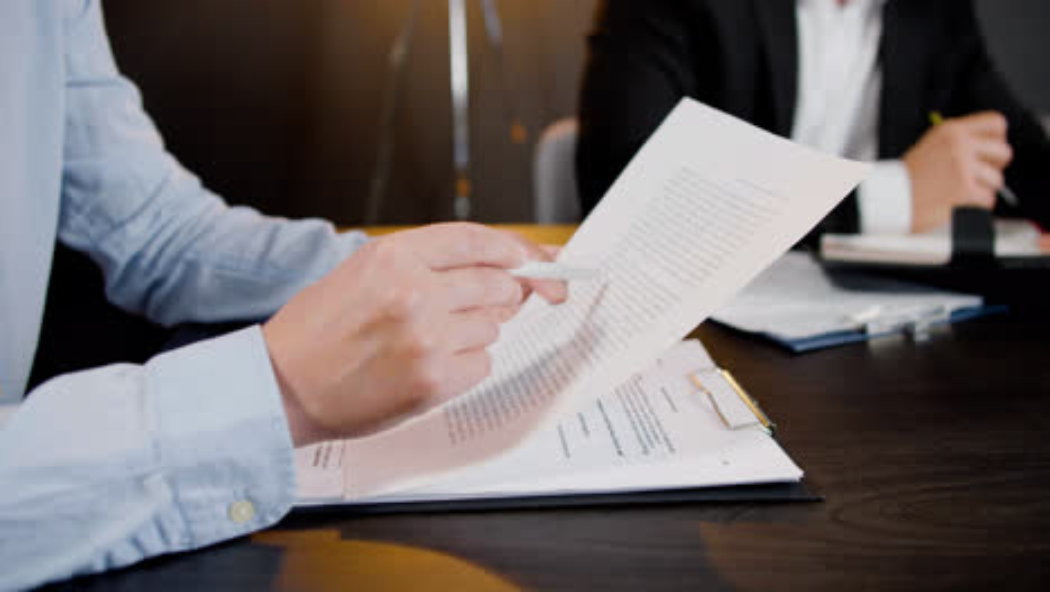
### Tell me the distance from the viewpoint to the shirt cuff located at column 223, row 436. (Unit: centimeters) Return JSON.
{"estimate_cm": 42}

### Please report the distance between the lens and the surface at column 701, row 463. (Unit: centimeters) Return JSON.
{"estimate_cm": 45}

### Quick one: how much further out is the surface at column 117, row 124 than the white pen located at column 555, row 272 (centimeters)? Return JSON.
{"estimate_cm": 24}

